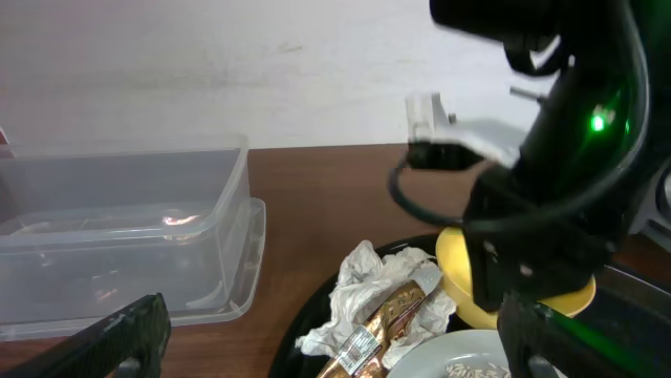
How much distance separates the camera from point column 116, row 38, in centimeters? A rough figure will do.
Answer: 52
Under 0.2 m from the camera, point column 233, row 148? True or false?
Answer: False
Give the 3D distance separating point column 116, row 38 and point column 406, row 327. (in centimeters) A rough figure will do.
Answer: 58
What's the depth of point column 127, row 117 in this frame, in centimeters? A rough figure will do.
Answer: 58
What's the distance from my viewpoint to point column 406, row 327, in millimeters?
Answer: 257
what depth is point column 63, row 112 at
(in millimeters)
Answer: 576
